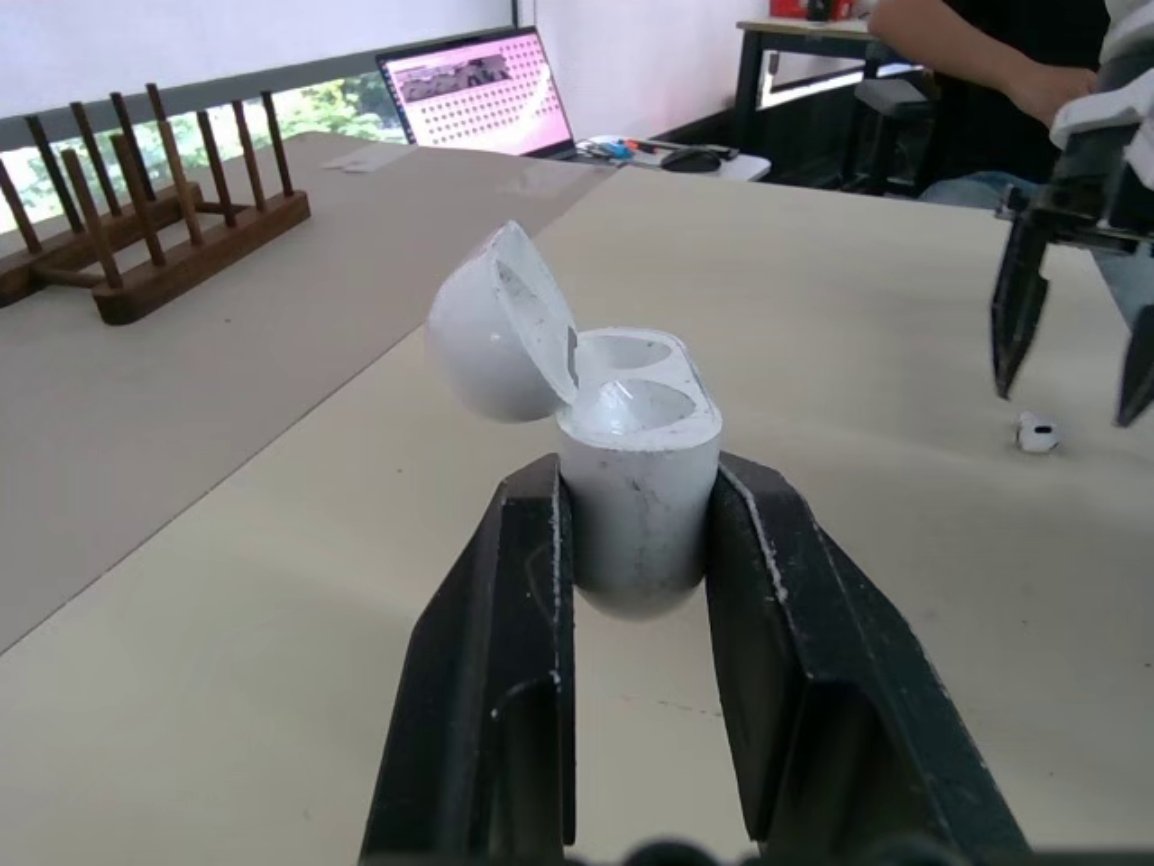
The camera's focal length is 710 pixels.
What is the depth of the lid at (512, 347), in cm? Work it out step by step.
Physical size ≈ 2.1 cm
Edges: (461, 263), (553, 414)
Size in pixels = √((553 − 461)² + (414 − 263)²) = 177 px
Depth = focal length × physical size ÷ size in pixels = 710 × 2.1 ÷ 177 = 8.4 cm
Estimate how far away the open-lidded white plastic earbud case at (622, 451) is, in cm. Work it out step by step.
Physical size ≈ 4.9 cm
Edges: (488, 239), (701, 576)
Size in pixels = √((701 − 488)² + (576 − 239)²) = 399 px
Depth = focal length × physical size ÷ size in pixels = 710 × 4.9 ÷ 399 = 8.7 cm
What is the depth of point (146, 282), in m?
0.41
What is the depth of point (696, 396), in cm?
9.0
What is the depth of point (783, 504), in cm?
7.8
